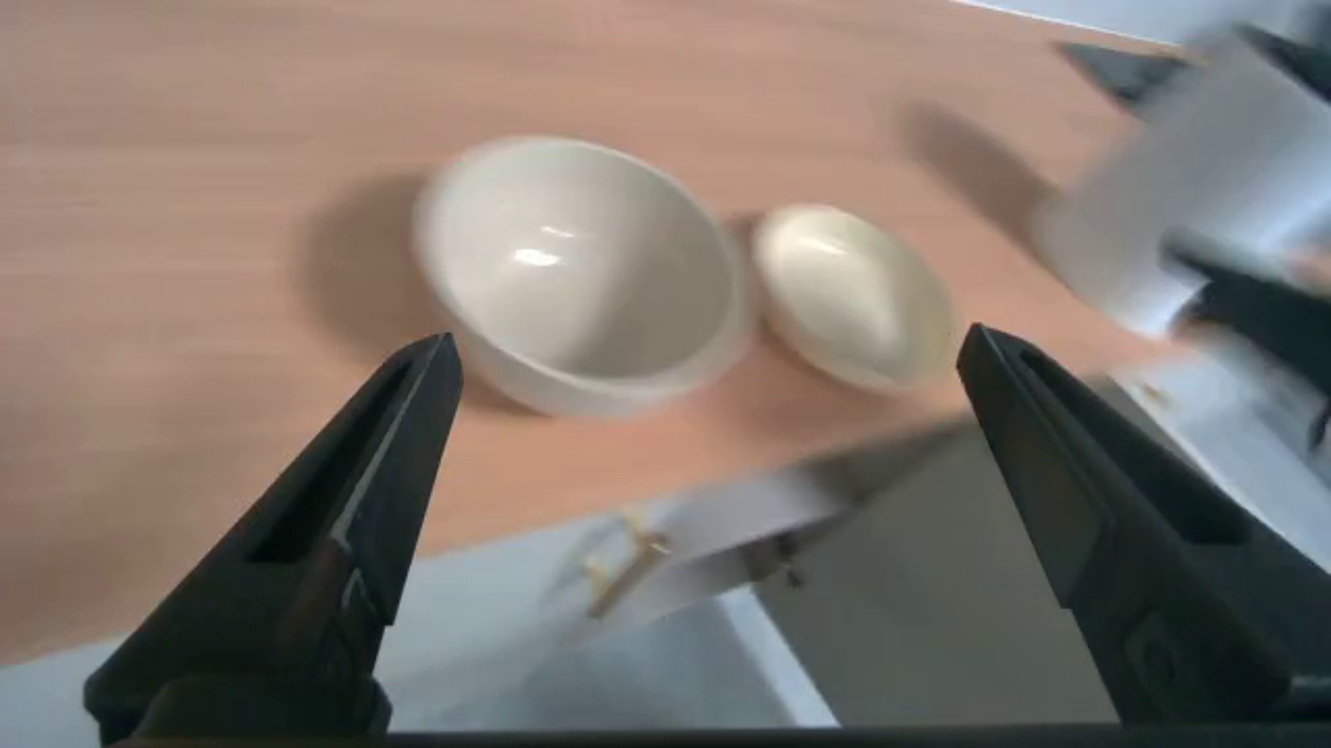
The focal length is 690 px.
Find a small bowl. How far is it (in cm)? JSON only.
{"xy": [862, 312], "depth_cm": 47.0}
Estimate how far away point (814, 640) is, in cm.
99.8
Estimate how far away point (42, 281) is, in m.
0.29
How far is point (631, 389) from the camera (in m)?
0.28
